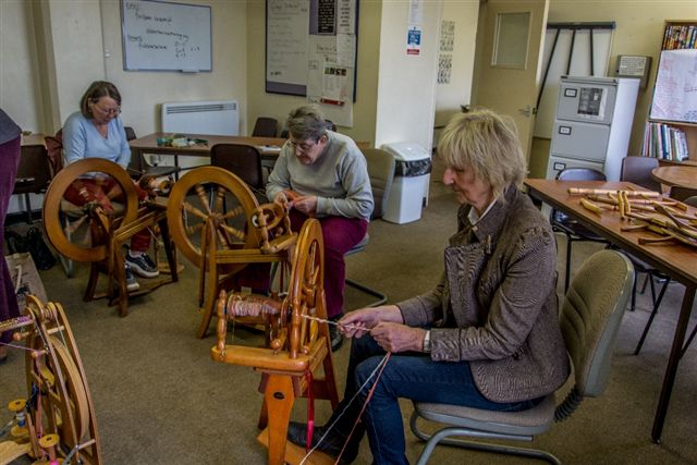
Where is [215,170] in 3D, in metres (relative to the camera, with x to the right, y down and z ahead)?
(-0.55, -0.25, 2.33)

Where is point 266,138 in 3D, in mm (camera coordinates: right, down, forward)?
(-654, -745, 4531)

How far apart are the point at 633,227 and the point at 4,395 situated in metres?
2.57

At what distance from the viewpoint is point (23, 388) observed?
224 cm

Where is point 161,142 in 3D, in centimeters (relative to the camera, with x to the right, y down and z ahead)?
(-132, -64, 401)

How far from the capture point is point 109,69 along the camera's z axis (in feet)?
14.6

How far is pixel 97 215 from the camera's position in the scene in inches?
109

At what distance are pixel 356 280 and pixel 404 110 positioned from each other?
1937mm

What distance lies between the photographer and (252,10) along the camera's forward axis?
17.4 feet

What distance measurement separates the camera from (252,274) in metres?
2.74

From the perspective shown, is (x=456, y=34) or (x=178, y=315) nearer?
(x=178, y=315)

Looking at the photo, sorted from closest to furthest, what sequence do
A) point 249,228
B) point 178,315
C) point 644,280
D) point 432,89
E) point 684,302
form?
point 684,302
point 249,228
point 178,315
point 644,280
point 432,89

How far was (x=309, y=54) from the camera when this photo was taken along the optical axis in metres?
4.84

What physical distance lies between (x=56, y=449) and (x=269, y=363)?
2.47 feet

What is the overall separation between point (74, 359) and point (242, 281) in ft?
4.24

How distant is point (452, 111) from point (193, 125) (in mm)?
2744

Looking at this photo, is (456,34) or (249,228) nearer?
(249,228)

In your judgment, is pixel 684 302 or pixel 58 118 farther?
pixel 58 118

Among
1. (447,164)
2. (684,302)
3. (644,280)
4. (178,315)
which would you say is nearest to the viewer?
(447,164)

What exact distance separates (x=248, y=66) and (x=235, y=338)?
3.55 m

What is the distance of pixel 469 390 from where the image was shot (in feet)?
4.69

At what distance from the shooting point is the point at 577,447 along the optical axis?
2004mm

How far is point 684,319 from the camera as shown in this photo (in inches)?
76.7
